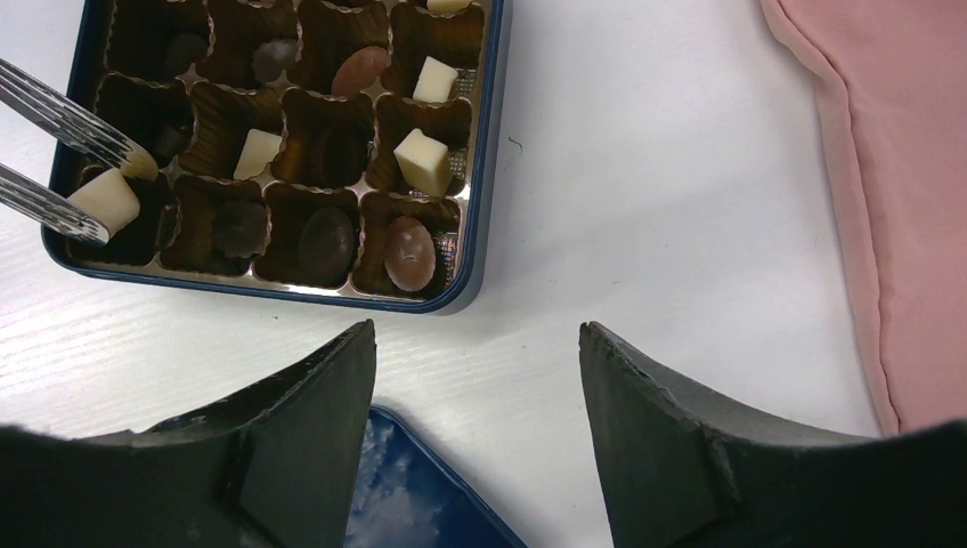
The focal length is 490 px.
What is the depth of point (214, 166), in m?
0.234
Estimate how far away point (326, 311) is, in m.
0.251
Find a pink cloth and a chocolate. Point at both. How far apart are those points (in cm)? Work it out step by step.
Pink cloth: at (880, 48), depth ≈ 22.9 cm
Chocolate: at (407, 248), depth ≈ 22.8 cm
Difference across the image ≈ 24.0 cm
Depth difference = 22.9 - 22.8 = 0.1 cm
Straight-line distance = √(difference across the image² + depth difference²) = √(24.0² + 0.1²) = 24.0 cm
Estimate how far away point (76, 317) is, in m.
0.262
